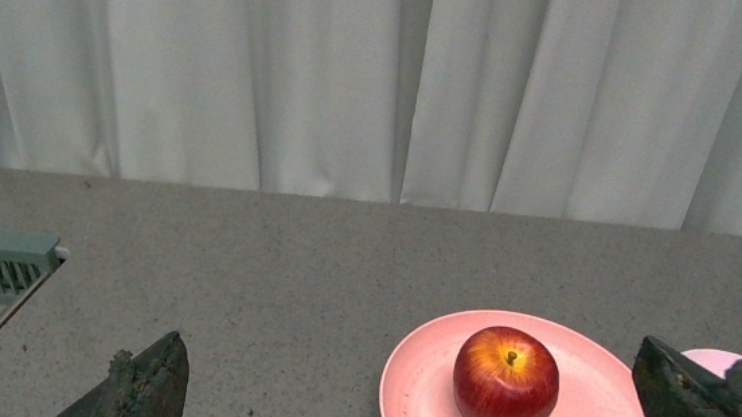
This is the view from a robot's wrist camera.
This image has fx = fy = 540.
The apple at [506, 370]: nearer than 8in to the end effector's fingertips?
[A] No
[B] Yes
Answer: A
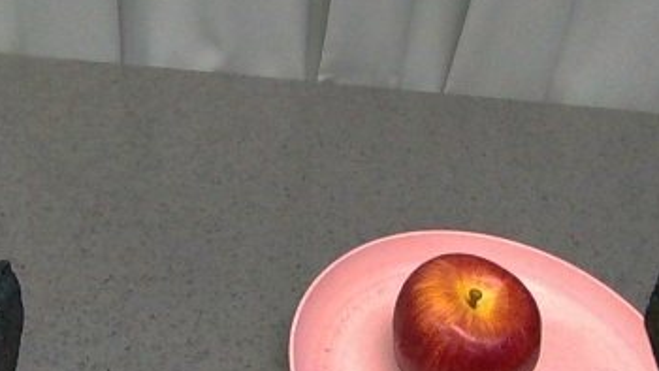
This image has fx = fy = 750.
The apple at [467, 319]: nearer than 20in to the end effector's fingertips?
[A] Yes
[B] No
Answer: A
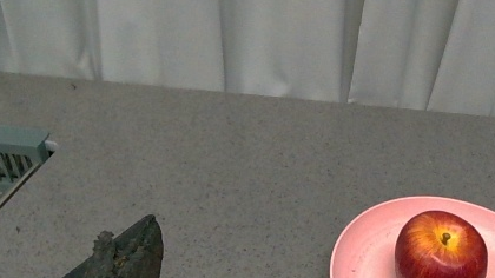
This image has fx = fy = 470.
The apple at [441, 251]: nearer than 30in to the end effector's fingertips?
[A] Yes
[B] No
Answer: A
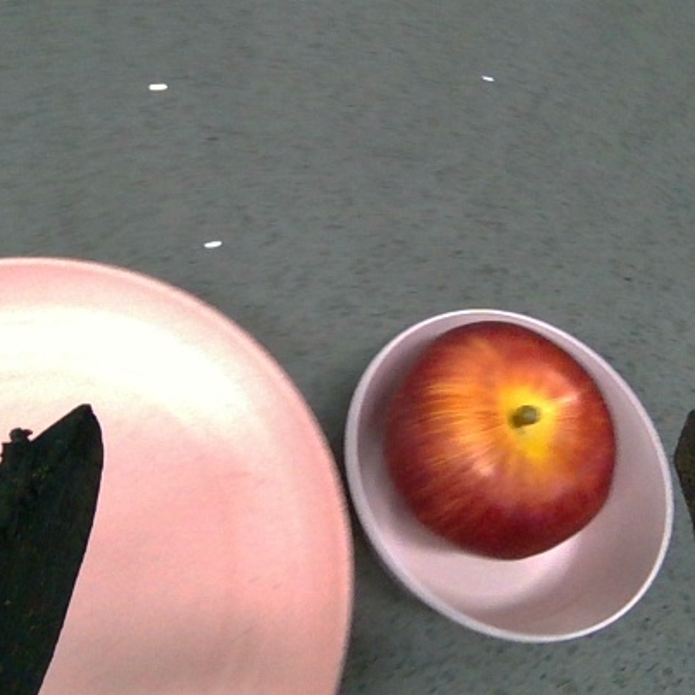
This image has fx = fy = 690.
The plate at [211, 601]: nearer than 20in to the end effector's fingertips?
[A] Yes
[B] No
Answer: A
